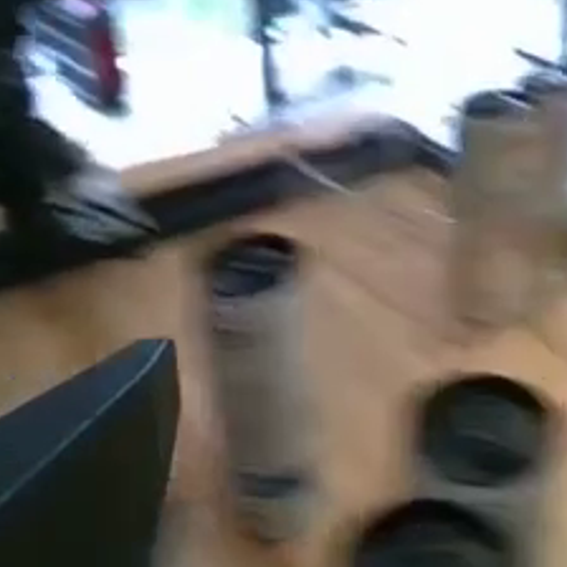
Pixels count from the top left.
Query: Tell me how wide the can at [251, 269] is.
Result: 4.2cm
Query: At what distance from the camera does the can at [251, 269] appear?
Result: 37.1cm
